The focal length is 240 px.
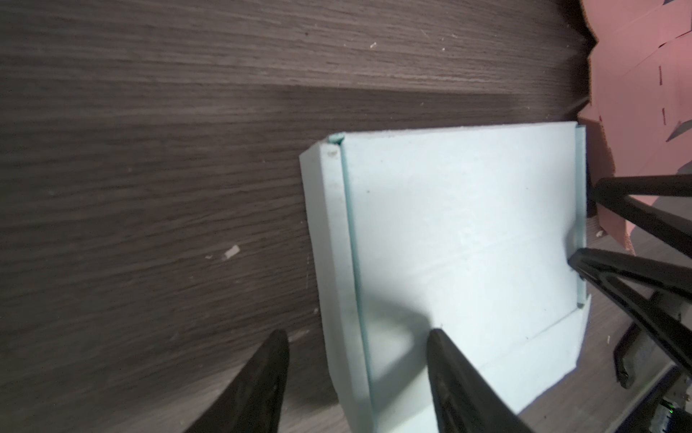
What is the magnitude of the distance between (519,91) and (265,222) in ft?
0.620

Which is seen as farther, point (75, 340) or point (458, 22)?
point (458, 22)

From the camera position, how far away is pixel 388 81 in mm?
128

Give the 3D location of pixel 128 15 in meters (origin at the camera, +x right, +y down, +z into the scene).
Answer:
(-0.078, -0.062, 0.083)

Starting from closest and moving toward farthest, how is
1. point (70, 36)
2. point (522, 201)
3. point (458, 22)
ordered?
point (70, 36) → point (522, 201) → point (458, 22)

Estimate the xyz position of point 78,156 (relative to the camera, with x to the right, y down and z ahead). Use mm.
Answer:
(-92, -15, 80)

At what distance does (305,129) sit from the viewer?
111mm

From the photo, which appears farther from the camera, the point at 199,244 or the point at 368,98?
the point at 368,98

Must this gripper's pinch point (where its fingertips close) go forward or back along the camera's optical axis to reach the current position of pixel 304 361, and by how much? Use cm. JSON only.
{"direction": "forward", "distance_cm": 2.4}

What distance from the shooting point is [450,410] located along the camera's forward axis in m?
0.077

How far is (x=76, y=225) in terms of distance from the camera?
0.267ft

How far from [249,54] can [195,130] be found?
37mm

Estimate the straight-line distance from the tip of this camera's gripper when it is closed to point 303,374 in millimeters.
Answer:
43

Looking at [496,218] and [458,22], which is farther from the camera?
[458,22]

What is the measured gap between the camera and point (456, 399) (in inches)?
2.71

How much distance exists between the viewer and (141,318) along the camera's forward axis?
0.090 meters

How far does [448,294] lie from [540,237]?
2.61 inches

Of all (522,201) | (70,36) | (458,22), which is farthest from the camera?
(458,22)

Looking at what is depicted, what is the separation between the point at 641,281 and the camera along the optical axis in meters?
0.122

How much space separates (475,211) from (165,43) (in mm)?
135

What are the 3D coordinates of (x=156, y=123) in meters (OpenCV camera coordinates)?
(-0.073, -0.028, 0.088)

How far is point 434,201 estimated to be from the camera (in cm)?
9.3

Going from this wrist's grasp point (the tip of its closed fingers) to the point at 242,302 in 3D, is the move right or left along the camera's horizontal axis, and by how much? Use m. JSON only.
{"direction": "left", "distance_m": 0.048}

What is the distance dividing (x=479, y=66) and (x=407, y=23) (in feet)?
0.188

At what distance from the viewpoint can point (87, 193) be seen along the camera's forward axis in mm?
82

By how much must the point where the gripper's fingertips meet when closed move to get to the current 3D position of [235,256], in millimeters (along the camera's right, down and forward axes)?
(-50, -31, 8)

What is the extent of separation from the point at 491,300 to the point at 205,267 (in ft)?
0.410
